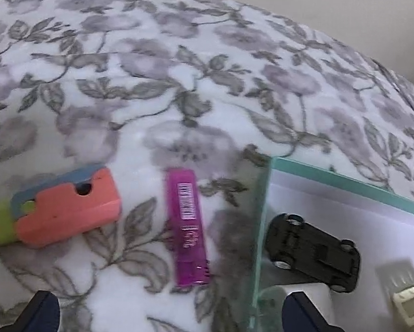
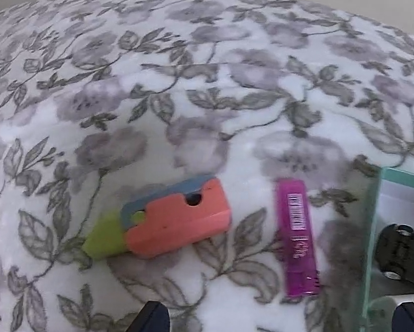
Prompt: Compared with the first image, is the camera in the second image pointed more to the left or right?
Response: left

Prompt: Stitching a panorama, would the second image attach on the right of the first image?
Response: no

